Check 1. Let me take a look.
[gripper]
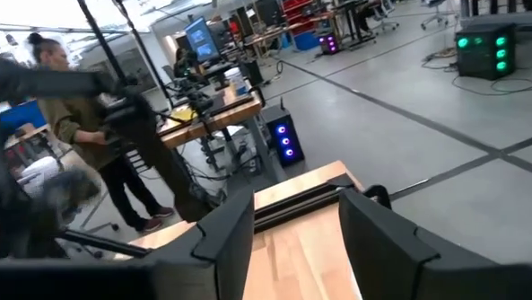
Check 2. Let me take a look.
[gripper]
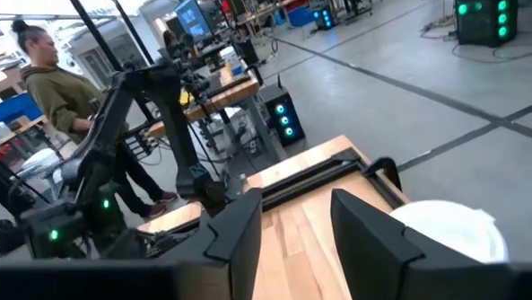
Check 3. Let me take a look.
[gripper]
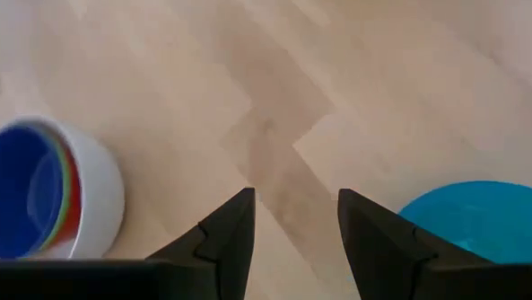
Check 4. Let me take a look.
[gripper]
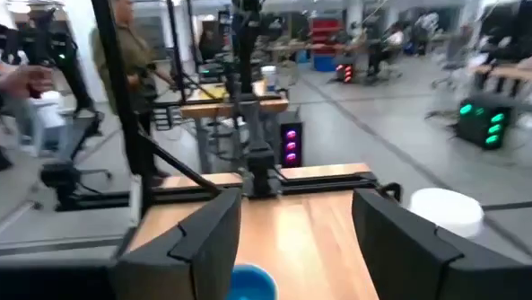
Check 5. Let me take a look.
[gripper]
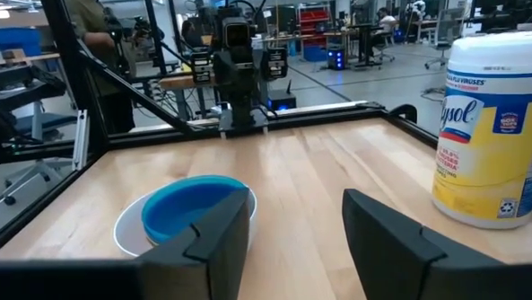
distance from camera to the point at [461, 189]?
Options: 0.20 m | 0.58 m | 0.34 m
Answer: 0.34 m
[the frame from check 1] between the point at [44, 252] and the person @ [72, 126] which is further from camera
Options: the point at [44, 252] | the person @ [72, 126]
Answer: the person @ [72, 126]
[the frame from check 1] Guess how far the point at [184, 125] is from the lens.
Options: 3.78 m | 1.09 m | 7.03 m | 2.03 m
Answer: 2.03 m
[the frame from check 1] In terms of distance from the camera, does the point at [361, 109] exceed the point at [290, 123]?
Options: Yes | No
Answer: Yes
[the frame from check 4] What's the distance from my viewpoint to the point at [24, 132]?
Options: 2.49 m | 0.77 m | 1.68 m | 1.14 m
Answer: 2.49 m
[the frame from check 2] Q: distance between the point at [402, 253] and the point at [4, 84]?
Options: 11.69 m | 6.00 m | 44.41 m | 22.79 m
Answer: 6.00 m
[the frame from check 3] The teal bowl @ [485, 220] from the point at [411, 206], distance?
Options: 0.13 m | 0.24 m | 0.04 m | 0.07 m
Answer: 0.04 m
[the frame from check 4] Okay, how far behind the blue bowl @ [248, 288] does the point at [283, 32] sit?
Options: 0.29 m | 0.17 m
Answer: 0.29 m
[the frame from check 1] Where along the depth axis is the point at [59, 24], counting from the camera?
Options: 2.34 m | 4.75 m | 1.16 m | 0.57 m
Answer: 4.75 m
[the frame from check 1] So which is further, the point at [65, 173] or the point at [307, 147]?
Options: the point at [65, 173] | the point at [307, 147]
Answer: the point at [307, 147]
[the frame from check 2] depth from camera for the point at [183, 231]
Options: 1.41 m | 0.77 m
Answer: 0.77 m
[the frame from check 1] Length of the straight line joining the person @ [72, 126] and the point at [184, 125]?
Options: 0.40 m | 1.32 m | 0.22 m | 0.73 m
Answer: 0.73 m
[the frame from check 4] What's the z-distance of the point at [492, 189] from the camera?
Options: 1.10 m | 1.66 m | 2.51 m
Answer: 2.51 m
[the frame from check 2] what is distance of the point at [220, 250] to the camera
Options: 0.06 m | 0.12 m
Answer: 0.06 m
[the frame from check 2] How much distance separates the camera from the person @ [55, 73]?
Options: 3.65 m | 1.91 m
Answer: 1.91 m
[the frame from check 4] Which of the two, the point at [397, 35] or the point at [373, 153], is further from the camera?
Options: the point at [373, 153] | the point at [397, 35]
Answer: the point at [397, 35]
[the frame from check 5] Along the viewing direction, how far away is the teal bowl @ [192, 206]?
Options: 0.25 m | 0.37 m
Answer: 0.37 m
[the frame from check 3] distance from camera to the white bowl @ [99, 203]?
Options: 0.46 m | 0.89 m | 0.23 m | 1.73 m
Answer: 0.23 m
